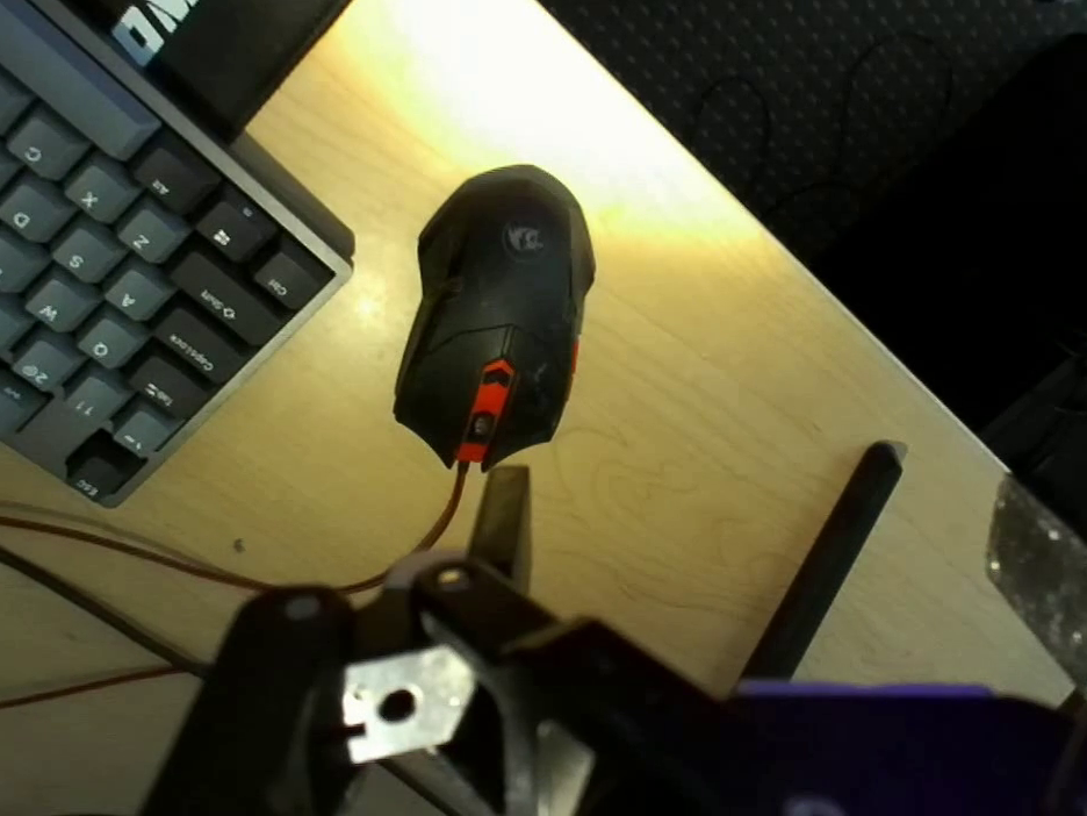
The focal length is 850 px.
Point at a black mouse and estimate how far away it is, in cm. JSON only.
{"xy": [497, 310], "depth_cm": 31.0}
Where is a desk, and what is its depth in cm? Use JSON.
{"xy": [703, 385], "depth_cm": 38.8}
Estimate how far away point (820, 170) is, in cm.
114.8
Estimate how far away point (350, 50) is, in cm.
30.0
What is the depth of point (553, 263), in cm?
31.4
